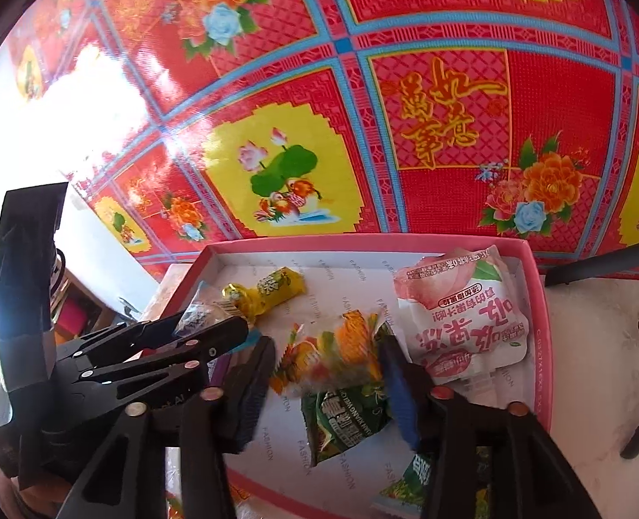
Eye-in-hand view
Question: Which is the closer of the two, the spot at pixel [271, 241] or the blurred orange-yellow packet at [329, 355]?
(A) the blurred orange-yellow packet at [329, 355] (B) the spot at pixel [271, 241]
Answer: (A)

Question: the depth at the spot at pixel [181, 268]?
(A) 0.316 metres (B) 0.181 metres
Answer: (A)

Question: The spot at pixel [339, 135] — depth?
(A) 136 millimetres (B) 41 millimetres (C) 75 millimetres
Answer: (A)

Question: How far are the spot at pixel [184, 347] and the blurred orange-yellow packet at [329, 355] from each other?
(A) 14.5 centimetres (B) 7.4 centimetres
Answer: (B)

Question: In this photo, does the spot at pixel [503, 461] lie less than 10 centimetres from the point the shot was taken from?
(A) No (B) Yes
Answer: (B)

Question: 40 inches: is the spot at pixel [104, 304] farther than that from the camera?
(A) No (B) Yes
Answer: (B)

